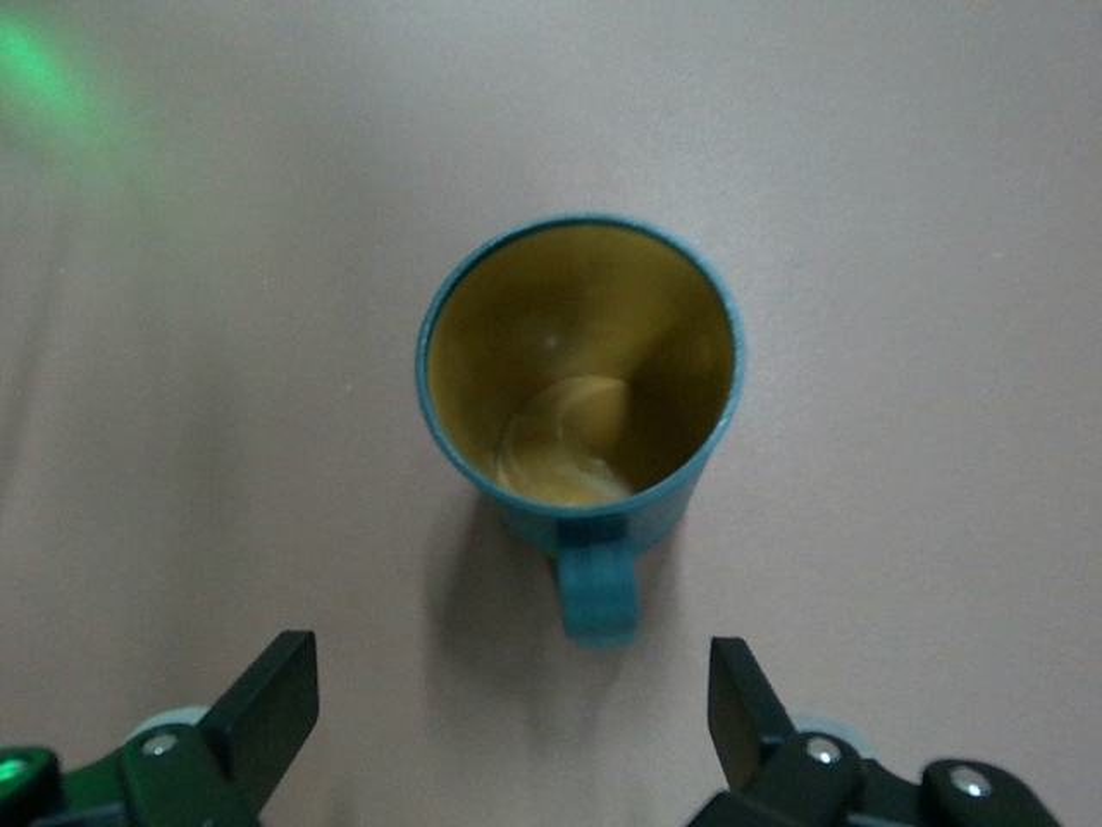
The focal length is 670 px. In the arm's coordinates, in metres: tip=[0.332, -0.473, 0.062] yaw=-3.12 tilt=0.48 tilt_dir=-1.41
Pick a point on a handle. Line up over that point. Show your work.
Handle: at (598, 598)
Going straight down, the gripper lands at: (542, 678)
Gap right in the picture ≈ 0.021 m
Gap up in the picture ≈ 0.016 m
Picture right, in the arm's axes = (cos(yaw), sin(yaw)) = (cos(-3.12), sin(-3.12)) = (-1.000, -0.022)
Picture up, in the arm's axes = (-sin(yaw), cos(yaw)) = (0.022, -1.000)
Move = gap right × picture right + gap up × picture up = 0.021 × (-1.000, -0.022) + 0.016 × (0.022, -1.000) = (-0.021, -0.016) m
Goal = tip + move = (0.332, -0.473) + (-0.021, -0.016) = (0.311, -0.489) m
Length of the move = √((-0.021)² + (-0.016)²) = 0.026 m
Lined up already (within 0.02 m)? 0.026 ≥ 0.02, so no
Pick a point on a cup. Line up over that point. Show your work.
Cup: at (582, 352)
Going straight down, the gripper lands at: (542, 678)
Gap right in the picture ≈ 0.018 m
Gap up in the picture ≈ 0.111 m
Picture right, in the arm's axes = (cos(yaw), sin(yaw)) = (cos(-3.12), sin(-3.12)) = (-1.000, -0.022)
Picture up, in the arm's axes = (-sin(yaw), cos(yaw)) = (0.022, -1.000)
Move = gap right × picture right + gap up × picture up = 0.018 × (-1.000, -0.022) + 0.111 × (0.022, -1.000) = (-0.016, -0.111) m
Goal = tip + move = (0.332, -0.473) + (-0.016, -0.111) = (0.316, -0.584) m
Length of the move = √((-0.016)² + (-0.111)²) = 0.112 m
Lined up already (within 0.02 m)? 0.112 ≥ 0.02, so no
